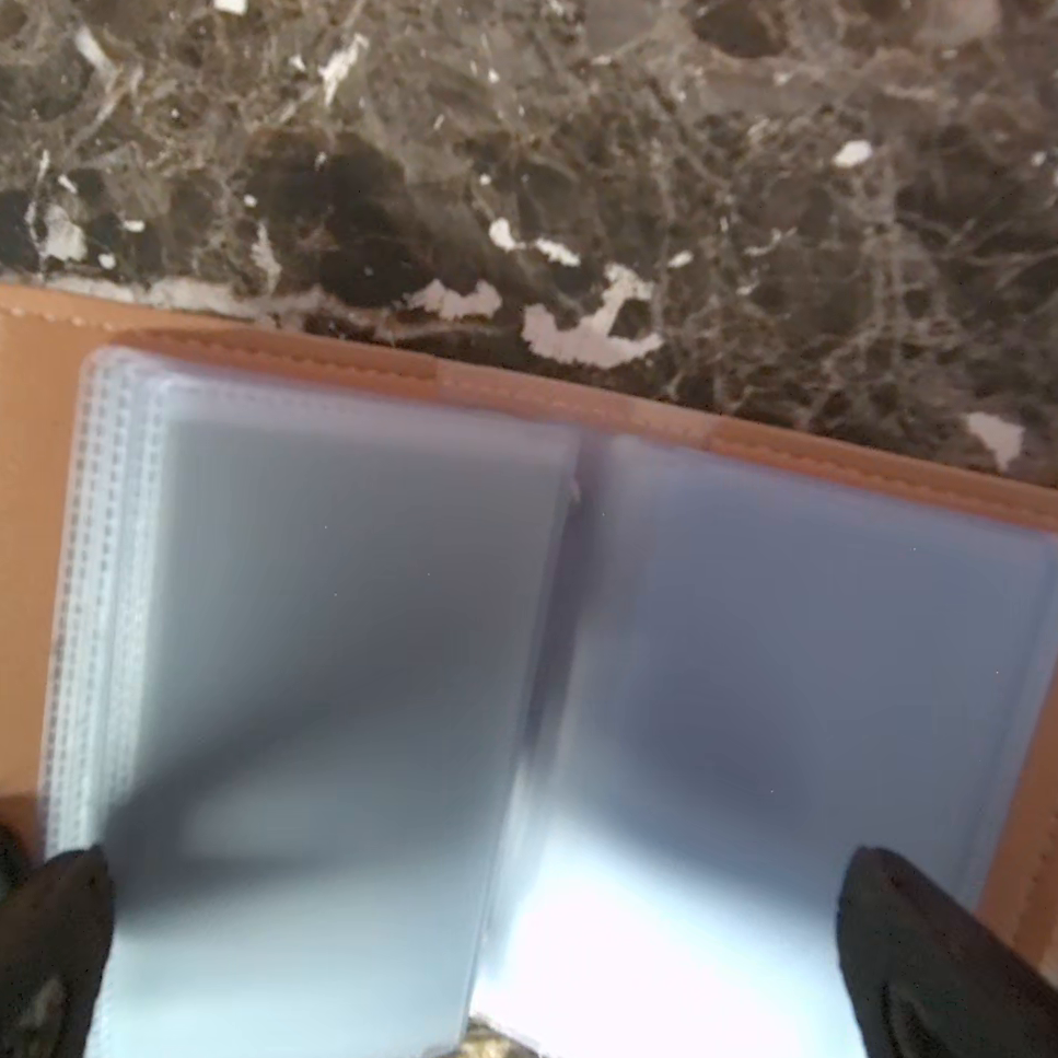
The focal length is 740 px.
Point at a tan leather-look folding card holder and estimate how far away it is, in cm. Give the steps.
Location: (473, 676)
Endpoints: (467, 1021), (577, 386)
Span in pixels = √((577 − 467)² + (1021 − 386)²) = 644 px
Physical span ≈ 9.6 cm
Depth = focal length × physical span ÷ span in pixels = 740 × 9.6 ÷ 644 = 11.0 cm
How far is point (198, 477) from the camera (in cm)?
8.8
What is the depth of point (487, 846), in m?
0.11
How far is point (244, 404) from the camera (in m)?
0.09
